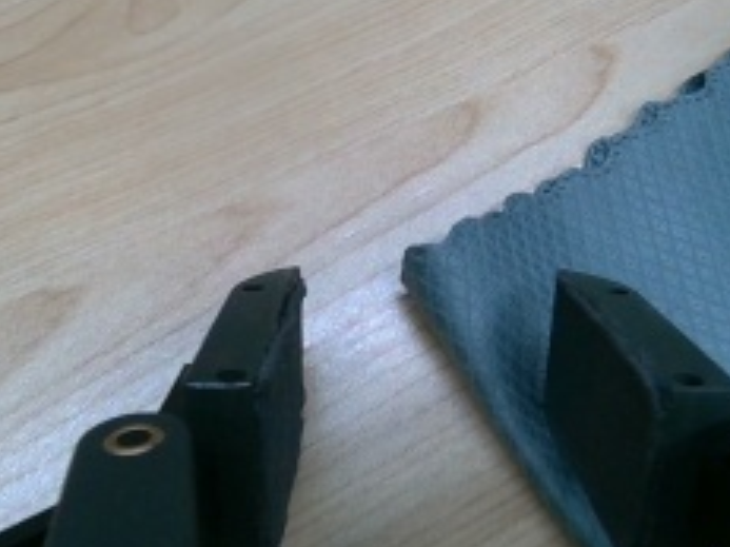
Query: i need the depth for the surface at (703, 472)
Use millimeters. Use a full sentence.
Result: From the lens, the surface at (703, 472) is about 69 mm away.
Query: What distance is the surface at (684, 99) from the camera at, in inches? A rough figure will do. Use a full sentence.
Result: The z-distance from the camera to the surface at (684, 99) is 5 in.
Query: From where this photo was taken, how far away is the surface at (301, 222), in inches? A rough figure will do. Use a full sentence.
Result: The depth of the surface at (301, 222) is 5 in.
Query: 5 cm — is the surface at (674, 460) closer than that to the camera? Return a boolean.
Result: False
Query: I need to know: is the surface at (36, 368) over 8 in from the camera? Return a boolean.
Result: False
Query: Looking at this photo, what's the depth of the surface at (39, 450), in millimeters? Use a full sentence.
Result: From where the picture was taken, the surface at (39, 450) is about 105 mm away.
